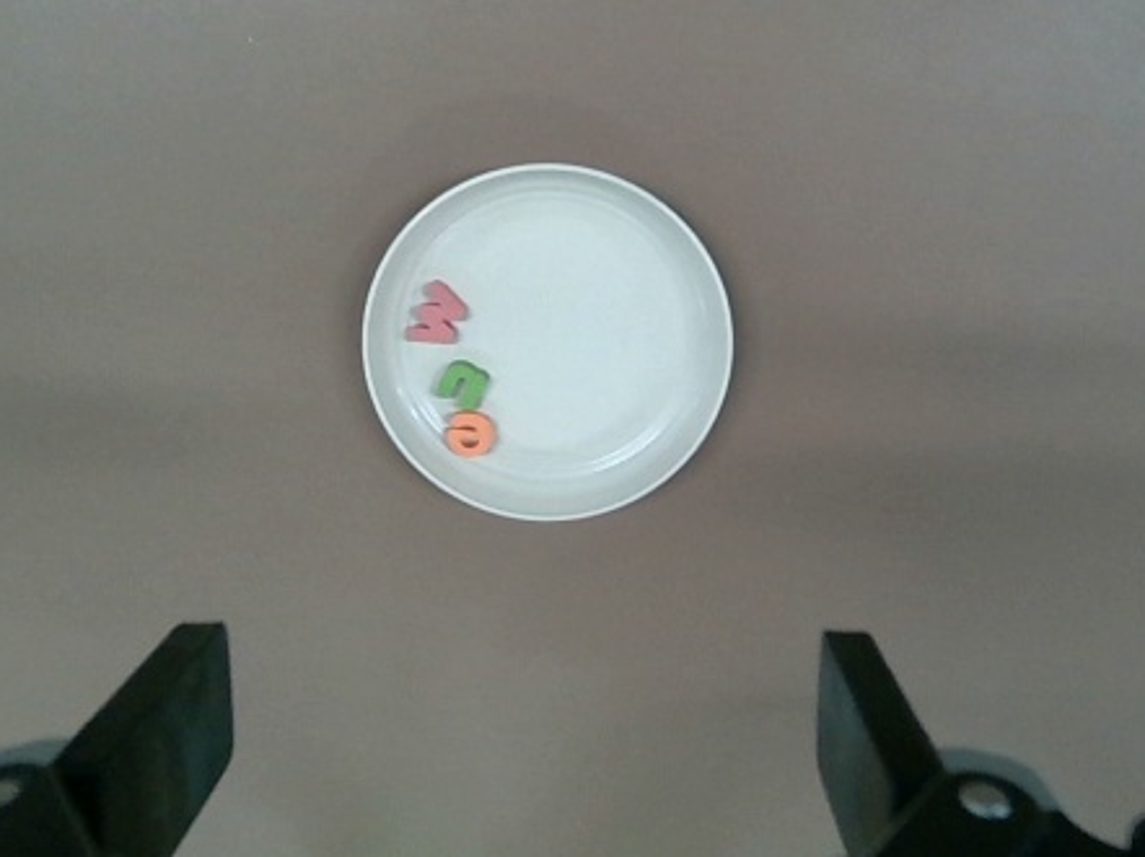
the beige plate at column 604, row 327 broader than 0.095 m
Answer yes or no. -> Yes.
